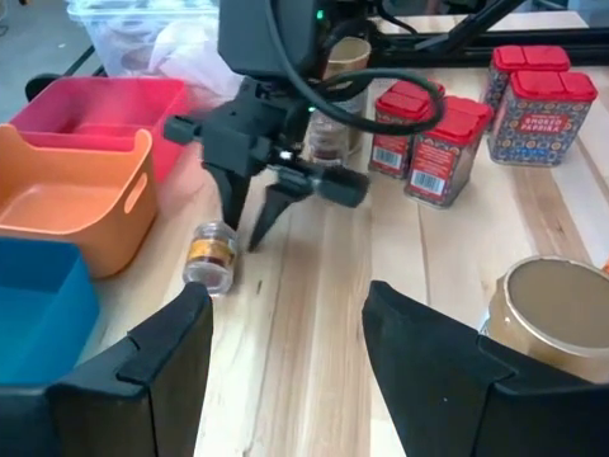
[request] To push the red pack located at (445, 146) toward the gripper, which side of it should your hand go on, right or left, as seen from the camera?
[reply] Right.
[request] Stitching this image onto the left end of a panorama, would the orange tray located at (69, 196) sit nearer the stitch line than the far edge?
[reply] No.
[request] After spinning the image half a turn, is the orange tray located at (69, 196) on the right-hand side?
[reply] Yes.
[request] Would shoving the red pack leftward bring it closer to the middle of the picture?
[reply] Yes.
